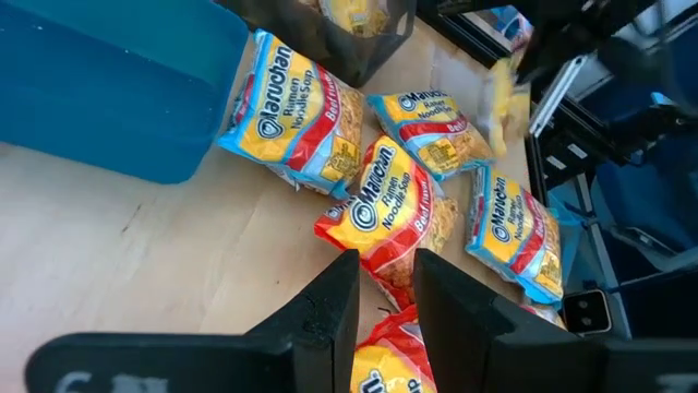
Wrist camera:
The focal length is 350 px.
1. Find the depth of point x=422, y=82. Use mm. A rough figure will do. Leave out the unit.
484
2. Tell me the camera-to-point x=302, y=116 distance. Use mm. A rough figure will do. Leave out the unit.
280
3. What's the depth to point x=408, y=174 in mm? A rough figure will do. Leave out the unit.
304
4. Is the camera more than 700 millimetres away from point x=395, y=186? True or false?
false
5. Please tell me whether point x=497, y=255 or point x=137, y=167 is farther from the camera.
point x=497, y=255
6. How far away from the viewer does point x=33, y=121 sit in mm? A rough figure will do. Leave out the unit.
186
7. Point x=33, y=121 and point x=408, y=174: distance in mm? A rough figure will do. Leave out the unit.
249
